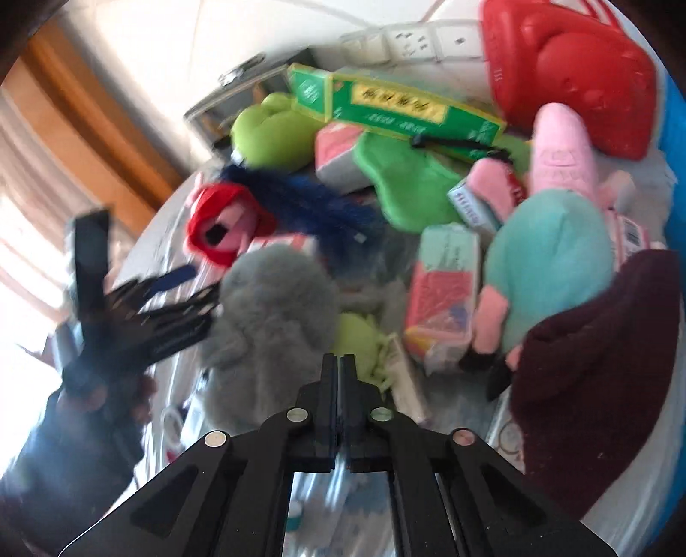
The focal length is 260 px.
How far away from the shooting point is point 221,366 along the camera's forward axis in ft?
0.496

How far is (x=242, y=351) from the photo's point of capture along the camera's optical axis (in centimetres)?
15.0

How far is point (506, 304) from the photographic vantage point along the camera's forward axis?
12.0 centimetres

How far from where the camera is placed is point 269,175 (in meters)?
0.292

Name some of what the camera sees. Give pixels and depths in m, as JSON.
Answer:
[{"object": "grey plush", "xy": [275, 309], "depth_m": 0.154}, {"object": "lime green toy", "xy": [360, 334], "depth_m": 0.189}]

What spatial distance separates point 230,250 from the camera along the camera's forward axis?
315 mm

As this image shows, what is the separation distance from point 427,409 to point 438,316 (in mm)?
87

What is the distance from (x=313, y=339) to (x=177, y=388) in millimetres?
247

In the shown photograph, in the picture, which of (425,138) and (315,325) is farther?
(425,138)

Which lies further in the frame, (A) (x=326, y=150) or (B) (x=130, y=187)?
(B) (x=130, y=187)

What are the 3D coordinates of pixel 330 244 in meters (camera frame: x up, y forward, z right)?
(0.049, 0.266, -0.008)

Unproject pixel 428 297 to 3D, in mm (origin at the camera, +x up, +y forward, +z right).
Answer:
(-3, 156, 55)

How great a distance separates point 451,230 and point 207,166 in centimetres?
70.3

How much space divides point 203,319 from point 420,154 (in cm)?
21.9

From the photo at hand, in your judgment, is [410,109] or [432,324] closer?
[432,324]

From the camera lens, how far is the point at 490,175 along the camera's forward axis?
15.7 cm

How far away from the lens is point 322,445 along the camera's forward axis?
0.067 metres

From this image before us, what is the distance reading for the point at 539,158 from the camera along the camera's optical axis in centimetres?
13.6
